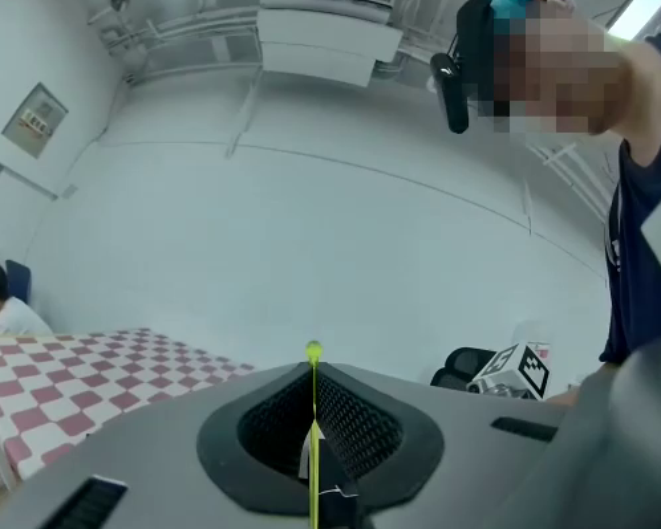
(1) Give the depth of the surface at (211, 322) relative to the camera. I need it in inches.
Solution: 39.7
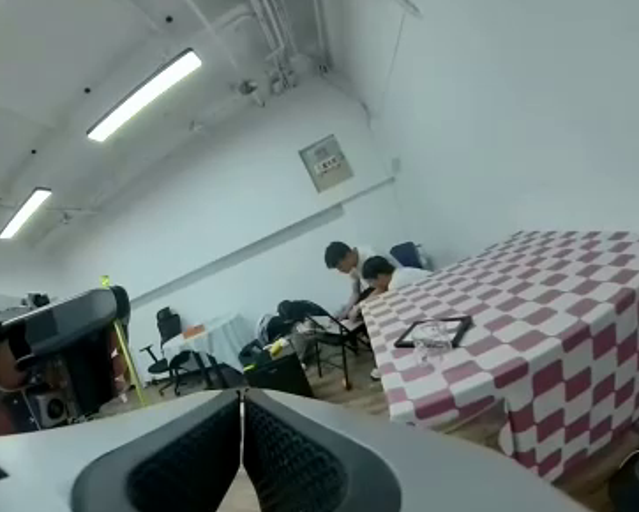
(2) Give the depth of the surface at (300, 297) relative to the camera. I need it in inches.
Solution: 133.0
